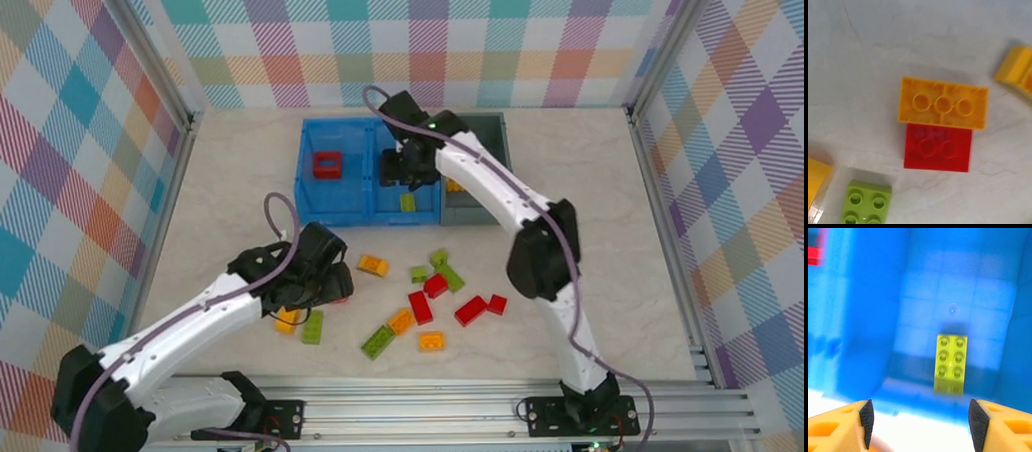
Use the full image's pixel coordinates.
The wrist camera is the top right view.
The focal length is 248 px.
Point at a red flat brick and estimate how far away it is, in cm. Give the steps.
Position in the image: (937, 147)
Edges: (905, 145), (970, 150)
Apparent size = sqrt((970 - 905)^2 + (150 - 145)^2) = 65 px
Physical size: about 4.8 cm
Depth = focal length * physical size / apparent size = 248 * 4.8 / 65 = 18.3 cm
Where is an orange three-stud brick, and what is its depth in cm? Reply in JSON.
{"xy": [942, 103], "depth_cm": 17.8}
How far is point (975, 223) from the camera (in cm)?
21.0
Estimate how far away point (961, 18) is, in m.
0.195
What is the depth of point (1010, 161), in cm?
21.2
